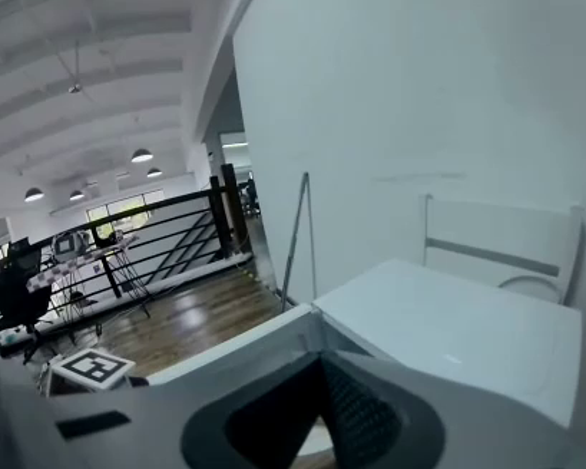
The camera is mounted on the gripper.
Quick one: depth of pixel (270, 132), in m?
1.164 meters
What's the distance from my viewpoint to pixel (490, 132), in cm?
30.6 centimeters
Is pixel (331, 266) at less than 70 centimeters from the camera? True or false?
False
